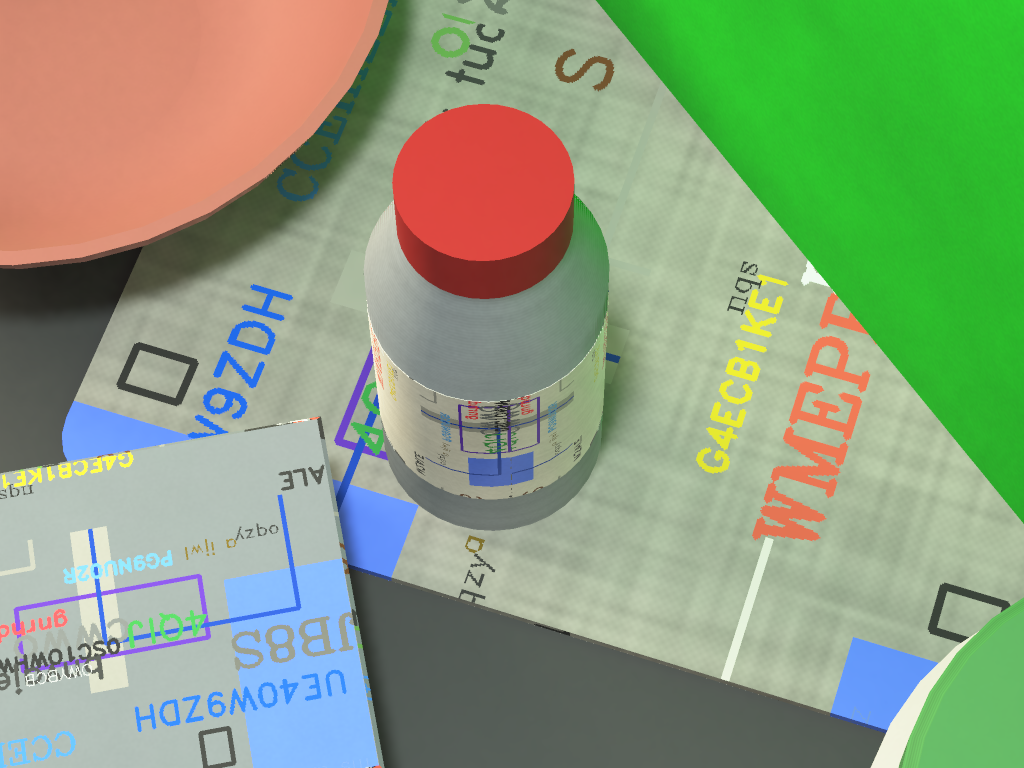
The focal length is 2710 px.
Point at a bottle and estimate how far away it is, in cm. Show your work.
Location: (488, 320)
Opposite edges: (368, 313), (607, 320)
Size in the image = √((607 - 368)² + (320 - 313)²) = 239 px
Real size ≈ 4.2 cm
Distance from the camera = focal length × real size / size in the image = 2710 × 4.2 / 239 = 47.6 cm
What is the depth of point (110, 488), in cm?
49.0
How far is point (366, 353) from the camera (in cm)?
53.9
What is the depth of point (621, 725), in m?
0.506
